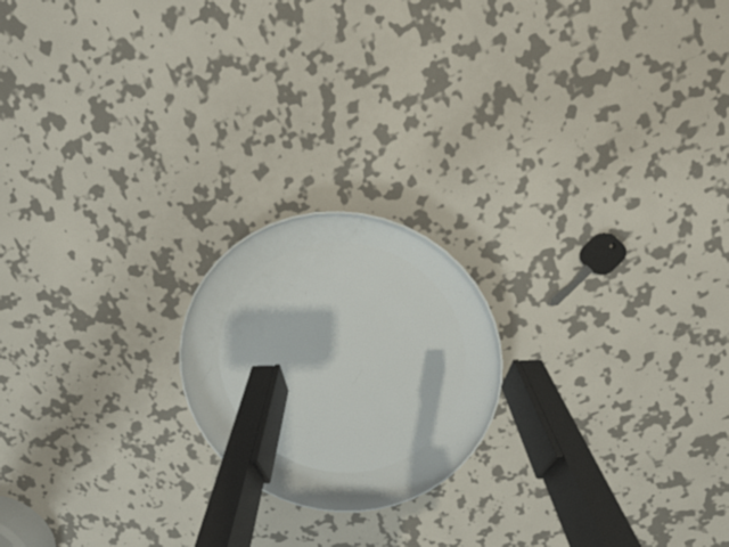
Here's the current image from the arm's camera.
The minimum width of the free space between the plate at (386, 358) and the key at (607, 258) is 4.5 centimeters.
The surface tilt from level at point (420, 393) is 0 degrees.
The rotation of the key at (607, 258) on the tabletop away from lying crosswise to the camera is 49 degrees.
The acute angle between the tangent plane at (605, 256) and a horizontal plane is 0 degrees.
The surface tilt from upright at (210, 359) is 68 degrees.
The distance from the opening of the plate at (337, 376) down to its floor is 1.5 centimeters.
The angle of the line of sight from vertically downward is 11 degrees.
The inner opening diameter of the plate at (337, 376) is 21.4 centimeters.
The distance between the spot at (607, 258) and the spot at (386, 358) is 16.0 centimeters.
